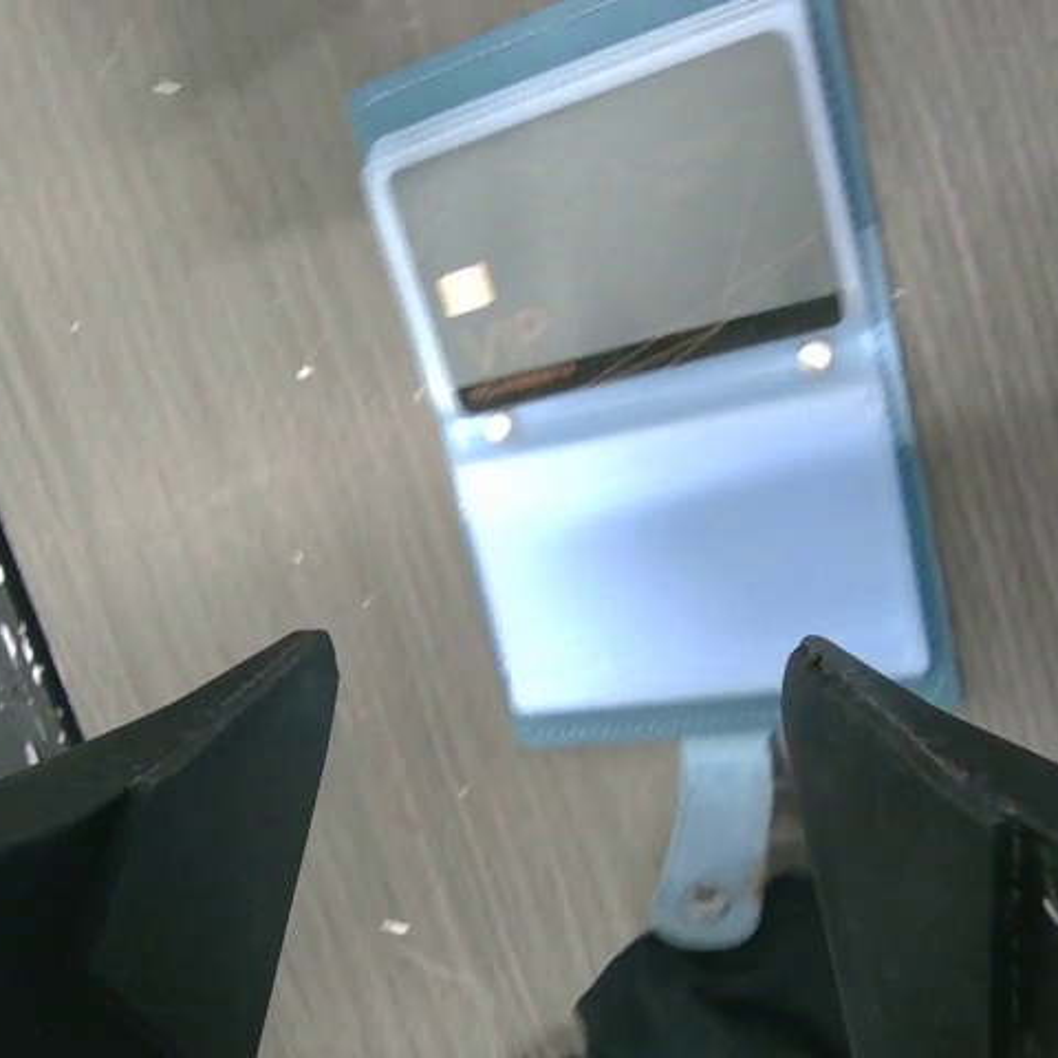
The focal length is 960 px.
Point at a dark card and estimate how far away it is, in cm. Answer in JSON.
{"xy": [611, 254], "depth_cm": 19.0}
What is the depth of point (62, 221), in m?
0.259
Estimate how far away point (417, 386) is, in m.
0.231
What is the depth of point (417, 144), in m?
0.198
